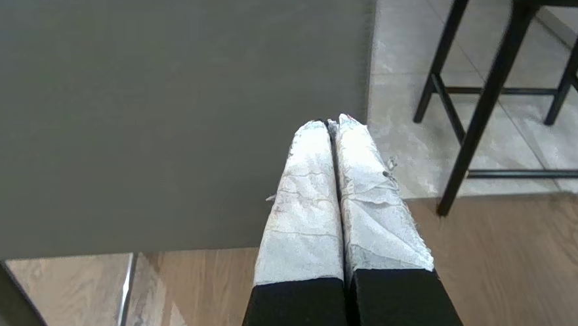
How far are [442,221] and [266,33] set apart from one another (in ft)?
3.079

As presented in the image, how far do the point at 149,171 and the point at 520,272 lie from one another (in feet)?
3.006

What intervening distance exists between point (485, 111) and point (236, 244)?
0.721m

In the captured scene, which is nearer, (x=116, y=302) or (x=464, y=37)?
(x=116, y=302)

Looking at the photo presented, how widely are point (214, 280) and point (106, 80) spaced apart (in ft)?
2.550

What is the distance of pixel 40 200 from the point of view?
0.923 ft

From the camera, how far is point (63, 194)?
0.913ft

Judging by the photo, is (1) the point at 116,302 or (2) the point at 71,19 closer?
(2) the point at 71,19

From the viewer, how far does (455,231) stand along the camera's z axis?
1013 millimetres

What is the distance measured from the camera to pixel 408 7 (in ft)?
6.390

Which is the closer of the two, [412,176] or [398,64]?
[412,176]

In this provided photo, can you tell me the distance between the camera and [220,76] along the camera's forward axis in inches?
8.63

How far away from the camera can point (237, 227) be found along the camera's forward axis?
1.012 ft

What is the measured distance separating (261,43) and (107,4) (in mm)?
72

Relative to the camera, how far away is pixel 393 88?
1.464 meters

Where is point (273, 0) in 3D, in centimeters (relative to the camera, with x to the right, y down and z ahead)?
(-0.7, -7.4, 19.2)

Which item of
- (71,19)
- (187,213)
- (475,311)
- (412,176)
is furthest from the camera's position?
(412,176)

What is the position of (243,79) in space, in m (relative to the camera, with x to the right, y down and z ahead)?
(-0.024, -0.044, 0.221)

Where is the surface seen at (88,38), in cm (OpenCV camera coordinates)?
(-9.6, -6.0, 20.2)

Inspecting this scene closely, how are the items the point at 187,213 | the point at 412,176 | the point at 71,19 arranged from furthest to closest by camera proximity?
the point at 412,176 → the point at 187,213 → the point at 71,19

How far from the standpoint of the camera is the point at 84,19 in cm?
19.5

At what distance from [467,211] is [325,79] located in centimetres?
94.9

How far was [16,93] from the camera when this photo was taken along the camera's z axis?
22.2cm
